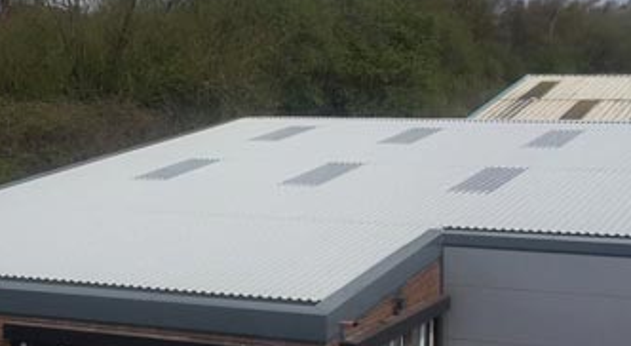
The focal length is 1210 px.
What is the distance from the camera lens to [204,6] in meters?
43.4

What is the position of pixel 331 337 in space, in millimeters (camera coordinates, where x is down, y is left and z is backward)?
(1803, -172, -13347)

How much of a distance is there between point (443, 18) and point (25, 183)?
4464 cm

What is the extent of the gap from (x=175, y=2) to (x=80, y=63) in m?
5.35

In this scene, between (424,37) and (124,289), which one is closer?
(124,289)

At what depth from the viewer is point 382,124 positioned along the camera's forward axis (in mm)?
29354

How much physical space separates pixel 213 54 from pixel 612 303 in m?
26.3

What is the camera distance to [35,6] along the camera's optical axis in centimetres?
4017

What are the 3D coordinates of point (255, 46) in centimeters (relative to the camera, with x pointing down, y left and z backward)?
(-467, 222, -4470)

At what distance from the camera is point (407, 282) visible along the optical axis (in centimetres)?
1587

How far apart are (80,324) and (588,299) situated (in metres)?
6.77

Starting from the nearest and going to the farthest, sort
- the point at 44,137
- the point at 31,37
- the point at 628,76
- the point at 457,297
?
the point at 457,297, the point at 44,137, the point at 31,37, the point at 628,76

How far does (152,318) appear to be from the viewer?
13908 mm

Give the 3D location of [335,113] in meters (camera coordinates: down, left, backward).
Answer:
(-2.55, -0.82, -51.80)

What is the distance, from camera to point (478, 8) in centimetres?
7871

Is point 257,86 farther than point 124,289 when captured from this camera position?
Yes

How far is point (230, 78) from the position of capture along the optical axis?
135 feet

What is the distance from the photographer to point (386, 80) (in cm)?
5251

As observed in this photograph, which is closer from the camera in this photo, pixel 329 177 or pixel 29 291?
pixel 29 291

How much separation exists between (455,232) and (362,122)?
1294cm

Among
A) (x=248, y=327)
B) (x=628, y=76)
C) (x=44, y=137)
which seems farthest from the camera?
(x=628, y=76)

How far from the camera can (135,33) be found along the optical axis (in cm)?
4003

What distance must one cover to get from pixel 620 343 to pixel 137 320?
21.4 feet
